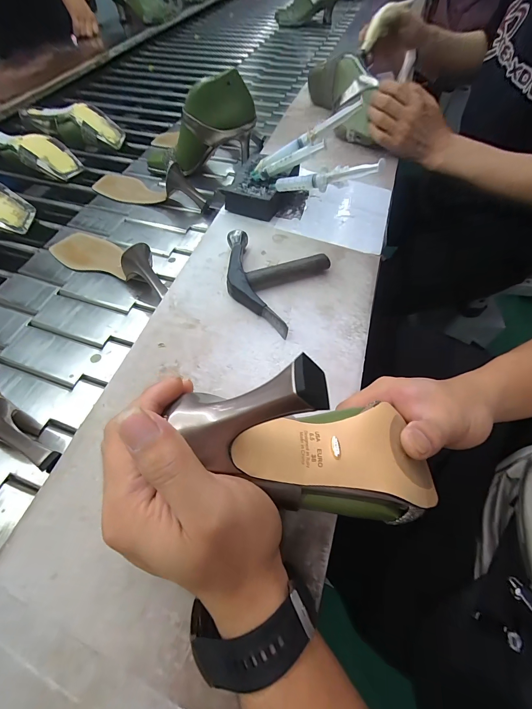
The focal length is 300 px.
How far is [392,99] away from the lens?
52.5 centimetres

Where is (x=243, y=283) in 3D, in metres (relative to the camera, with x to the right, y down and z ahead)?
(-0.028, -0.084, 0.360)

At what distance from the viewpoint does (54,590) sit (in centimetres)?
21.5

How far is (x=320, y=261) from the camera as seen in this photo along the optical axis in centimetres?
39.1

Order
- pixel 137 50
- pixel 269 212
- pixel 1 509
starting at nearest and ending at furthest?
1. pixel 1 509
2. pixel 269 212
3. pixel 137 50

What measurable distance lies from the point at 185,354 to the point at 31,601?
0.758ft

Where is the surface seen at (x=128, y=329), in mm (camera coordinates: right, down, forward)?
(-195, -36, 415)

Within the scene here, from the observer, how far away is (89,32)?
1101mm

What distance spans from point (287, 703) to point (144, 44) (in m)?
1.780

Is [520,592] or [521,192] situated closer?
[520,592]

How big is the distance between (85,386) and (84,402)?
2.2 cm

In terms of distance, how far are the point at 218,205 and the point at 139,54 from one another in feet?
3.529

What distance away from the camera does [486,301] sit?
83.1 cm

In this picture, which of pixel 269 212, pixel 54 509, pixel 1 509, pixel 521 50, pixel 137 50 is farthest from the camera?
pixel 137 50

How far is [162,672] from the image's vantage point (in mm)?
195

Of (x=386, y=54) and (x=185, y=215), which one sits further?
(x=386, y=54)

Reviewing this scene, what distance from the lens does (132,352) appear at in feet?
1.092

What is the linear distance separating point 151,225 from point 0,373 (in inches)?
13.30

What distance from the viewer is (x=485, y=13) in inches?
60.99

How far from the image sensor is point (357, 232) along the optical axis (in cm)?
45.6

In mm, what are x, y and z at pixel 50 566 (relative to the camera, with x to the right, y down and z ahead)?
(-166, 163, 223)

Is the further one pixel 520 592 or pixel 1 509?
pixel 1 509

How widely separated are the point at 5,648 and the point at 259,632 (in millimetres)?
192
